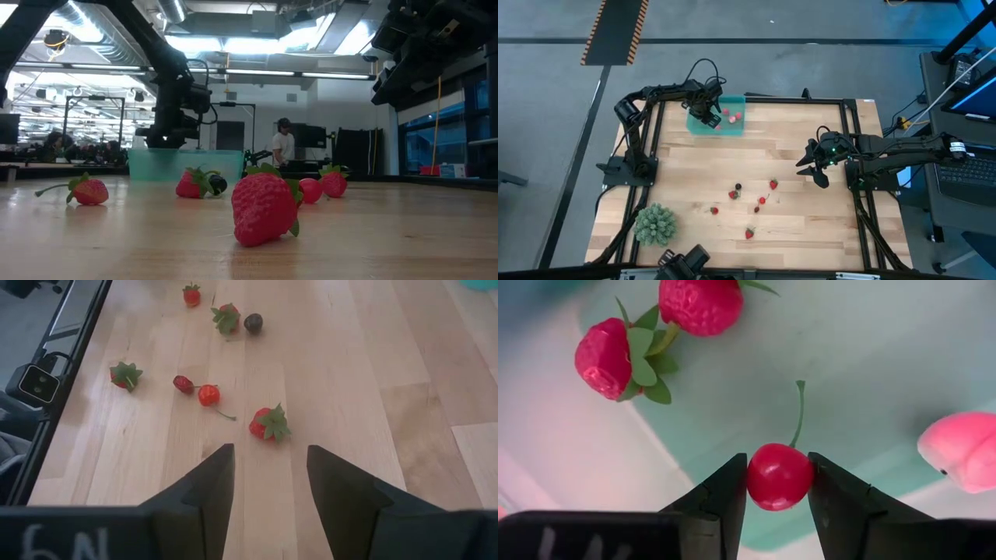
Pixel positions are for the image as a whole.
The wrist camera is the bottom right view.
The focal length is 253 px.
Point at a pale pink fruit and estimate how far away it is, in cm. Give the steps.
Position in the image: (964, 451)
Edge pixels: (956, 414), (956, 482)
Size in the image = 482 - 414 = 68 px
True size ≈ 2.9 cm
Depth = focal length × true size / size in the image = 253 × 2.9 / 68 = 10.8 cm
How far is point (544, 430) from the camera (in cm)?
13.9
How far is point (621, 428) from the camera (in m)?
0.135
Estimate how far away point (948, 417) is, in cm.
11.2
